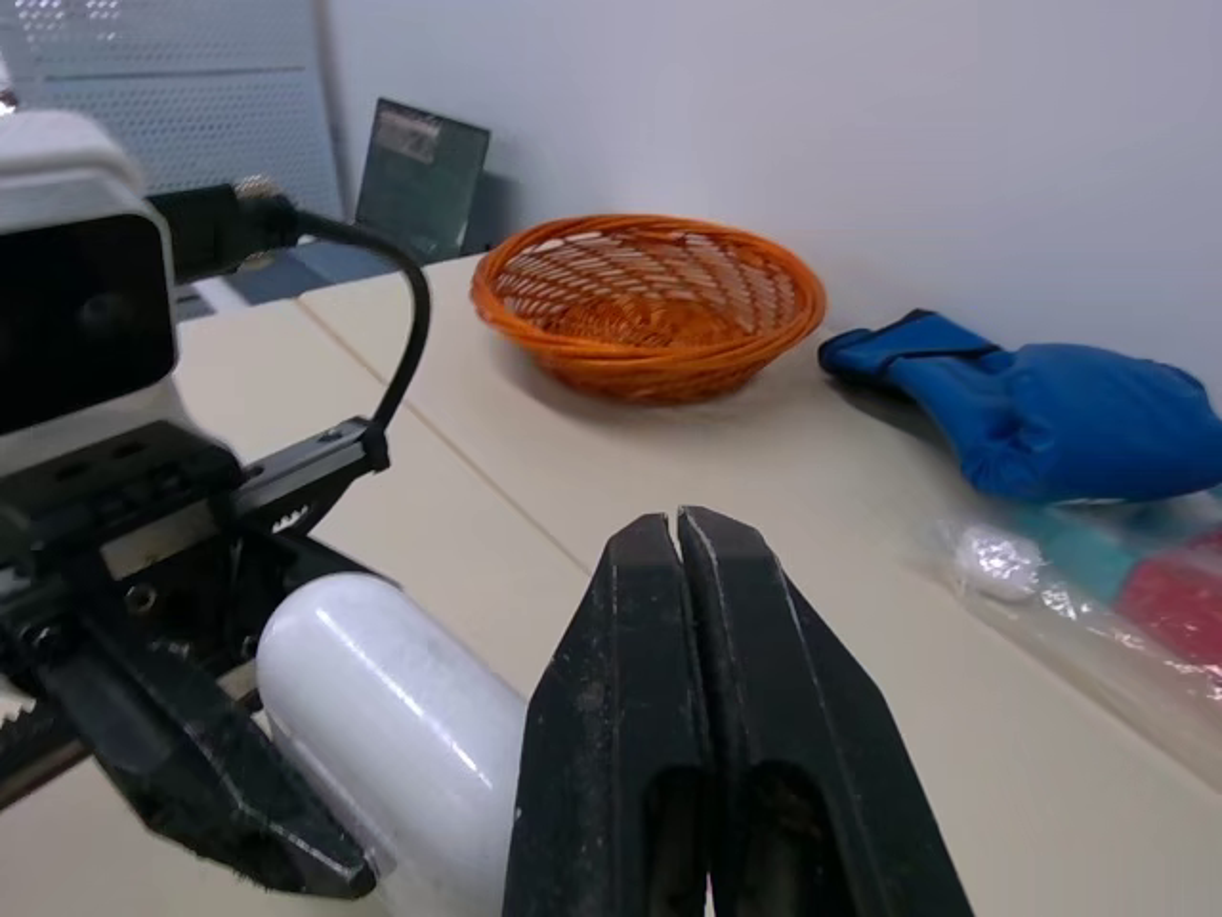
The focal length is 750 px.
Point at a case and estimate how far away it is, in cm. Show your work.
Location: (394, 734)
Opposite edges: (338, 818), (479, 660)
Size in the image = √((479 - 338)² + (818 - 660)²) = 212 px
True size ≈ 2.6 cm
Distance from the camera = focal length · true size / size in the image = 750 · 2.6 / 212 = 9.2 cm
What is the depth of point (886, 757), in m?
0.06
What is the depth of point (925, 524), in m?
0.50
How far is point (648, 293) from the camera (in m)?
0.71
